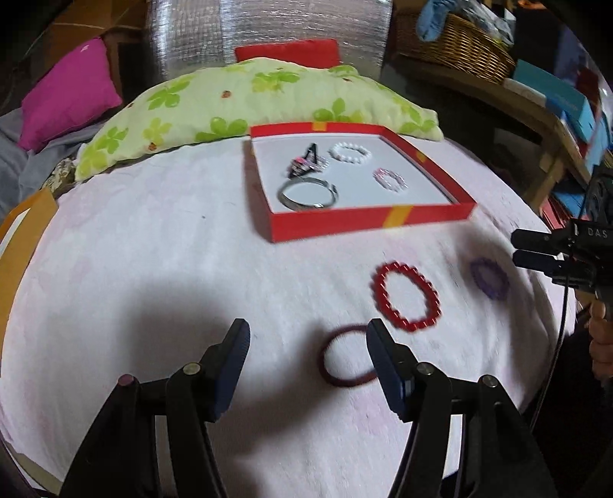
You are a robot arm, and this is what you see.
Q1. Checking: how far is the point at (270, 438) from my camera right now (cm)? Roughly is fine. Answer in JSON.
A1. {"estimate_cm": 11}

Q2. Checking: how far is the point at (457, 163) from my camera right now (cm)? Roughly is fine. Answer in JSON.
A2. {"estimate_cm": 43}

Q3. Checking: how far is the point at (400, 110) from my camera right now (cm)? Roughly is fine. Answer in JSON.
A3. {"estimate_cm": 43}

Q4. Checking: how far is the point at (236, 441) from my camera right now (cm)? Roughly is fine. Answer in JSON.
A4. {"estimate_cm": 11}

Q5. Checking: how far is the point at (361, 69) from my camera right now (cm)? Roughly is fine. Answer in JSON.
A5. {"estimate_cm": 75}

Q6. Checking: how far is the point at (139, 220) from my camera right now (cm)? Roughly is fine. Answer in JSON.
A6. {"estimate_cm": 23}

